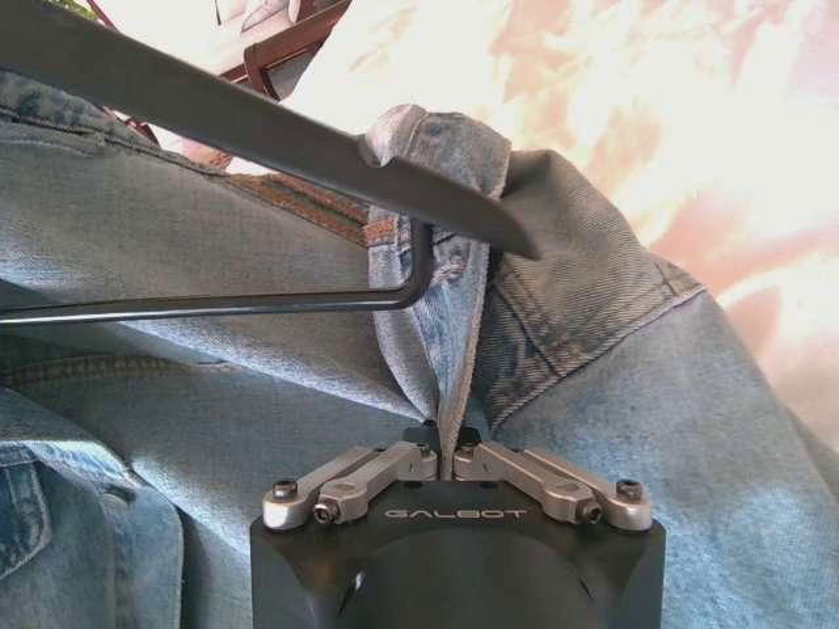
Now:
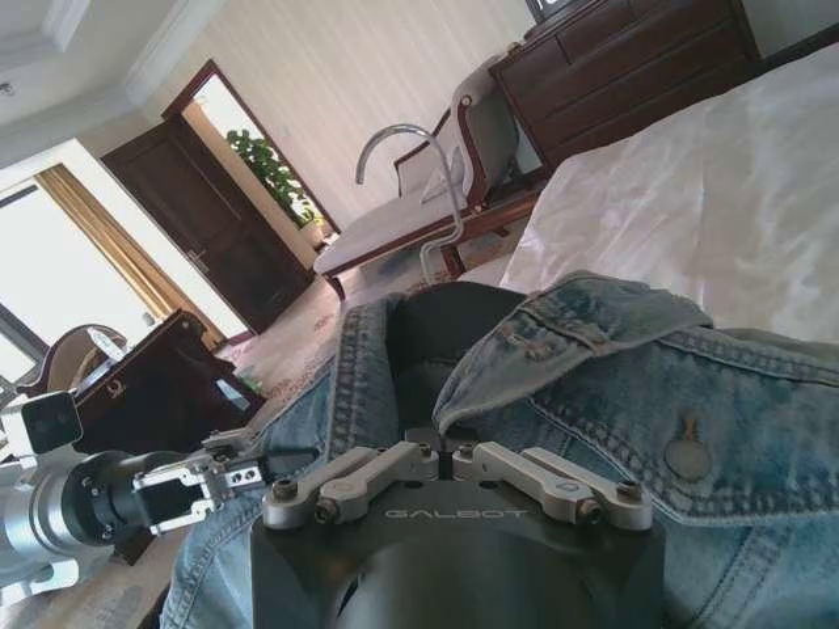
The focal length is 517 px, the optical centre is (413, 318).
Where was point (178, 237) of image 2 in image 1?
out of view
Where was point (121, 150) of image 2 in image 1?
out of view
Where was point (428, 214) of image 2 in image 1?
[249, 45]
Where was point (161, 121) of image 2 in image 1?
out of view
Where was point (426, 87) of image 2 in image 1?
out of view
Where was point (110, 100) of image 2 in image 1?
out of view
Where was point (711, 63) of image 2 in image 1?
out of view
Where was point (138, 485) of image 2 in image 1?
out of view
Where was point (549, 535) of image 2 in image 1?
on the gripper
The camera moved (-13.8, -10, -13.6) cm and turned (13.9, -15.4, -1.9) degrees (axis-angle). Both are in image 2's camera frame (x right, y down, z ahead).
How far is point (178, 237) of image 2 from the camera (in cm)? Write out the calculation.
Match in image 1: out of view, so can't triangulate
Depth by eye ≈ 454.7 cm
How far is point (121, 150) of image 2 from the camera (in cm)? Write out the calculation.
Match in image 1: out of view, so can't triangulate
Depth by eye ≈ 432.7 cm
